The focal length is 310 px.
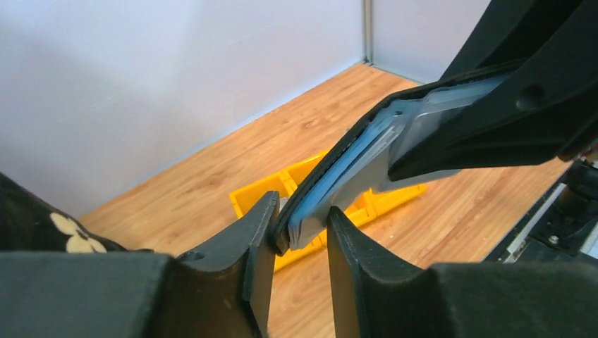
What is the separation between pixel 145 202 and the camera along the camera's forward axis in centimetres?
76.2

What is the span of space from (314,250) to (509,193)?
410 millimetres

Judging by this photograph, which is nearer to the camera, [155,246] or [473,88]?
[473,88]

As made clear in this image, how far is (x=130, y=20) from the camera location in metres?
0.636

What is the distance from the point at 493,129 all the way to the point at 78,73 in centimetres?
75.9

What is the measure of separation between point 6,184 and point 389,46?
1056 millimetres

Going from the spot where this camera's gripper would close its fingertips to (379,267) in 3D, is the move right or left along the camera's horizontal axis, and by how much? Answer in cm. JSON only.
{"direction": "right", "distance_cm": 1.9}

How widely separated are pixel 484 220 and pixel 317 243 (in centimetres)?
32.1

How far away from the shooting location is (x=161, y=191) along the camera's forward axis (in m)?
0.779

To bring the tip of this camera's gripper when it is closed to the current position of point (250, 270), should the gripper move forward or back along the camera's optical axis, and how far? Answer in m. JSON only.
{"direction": "back", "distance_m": 0.078}

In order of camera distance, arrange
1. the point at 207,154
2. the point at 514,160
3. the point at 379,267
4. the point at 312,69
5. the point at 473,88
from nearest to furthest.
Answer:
the point at 379,267, the point at 473,88, the point at 514,160, the point at 207,154, the point at 312,69

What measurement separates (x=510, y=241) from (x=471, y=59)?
21.17 inches

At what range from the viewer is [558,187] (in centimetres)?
59.5

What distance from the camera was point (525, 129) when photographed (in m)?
0.133

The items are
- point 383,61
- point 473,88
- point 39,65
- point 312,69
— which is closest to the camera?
point 473,88

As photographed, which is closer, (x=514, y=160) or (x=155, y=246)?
(x=514, y=160)

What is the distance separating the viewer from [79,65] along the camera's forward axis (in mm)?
617

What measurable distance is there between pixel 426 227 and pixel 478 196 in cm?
13.5

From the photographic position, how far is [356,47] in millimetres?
1096

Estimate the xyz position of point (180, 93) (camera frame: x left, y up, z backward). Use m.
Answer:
(0.316, 0.202, -0.776)

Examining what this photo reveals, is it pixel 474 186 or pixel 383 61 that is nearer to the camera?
pixel 474 186

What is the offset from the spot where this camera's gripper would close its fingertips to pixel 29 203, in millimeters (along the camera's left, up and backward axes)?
(344, -21, -229)

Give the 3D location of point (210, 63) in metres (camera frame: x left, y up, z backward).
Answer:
(0.244, 0.284, -0.788)

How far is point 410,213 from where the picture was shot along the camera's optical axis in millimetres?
614

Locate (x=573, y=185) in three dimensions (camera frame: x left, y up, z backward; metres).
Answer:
(-0.435, -0.022, -0.486)

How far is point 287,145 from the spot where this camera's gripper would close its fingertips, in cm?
69.2

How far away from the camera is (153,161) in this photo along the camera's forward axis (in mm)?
814
